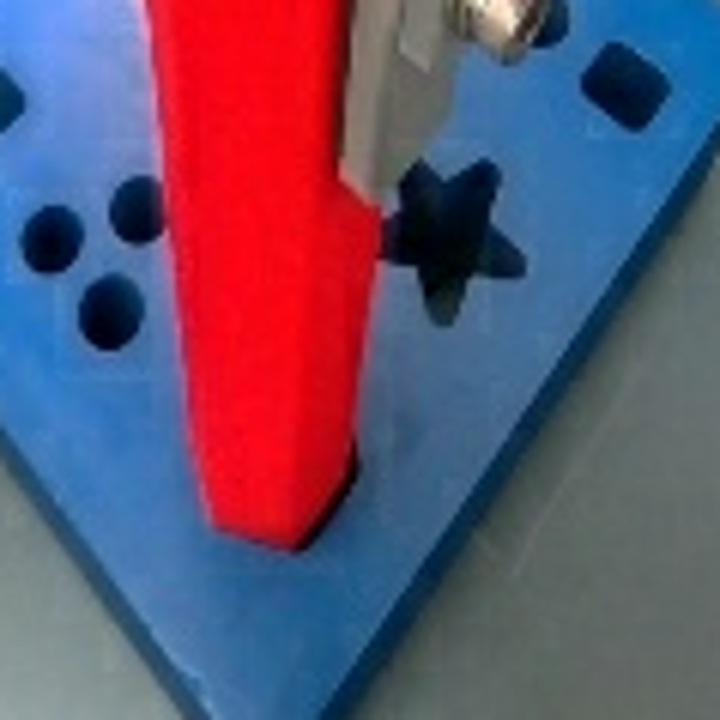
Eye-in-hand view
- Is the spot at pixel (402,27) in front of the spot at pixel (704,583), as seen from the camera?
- Yes.
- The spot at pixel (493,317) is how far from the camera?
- 10.3 in.
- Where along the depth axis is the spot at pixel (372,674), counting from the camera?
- 10.2 in.
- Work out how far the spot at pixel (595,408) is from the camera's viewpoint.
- 12.2 in.
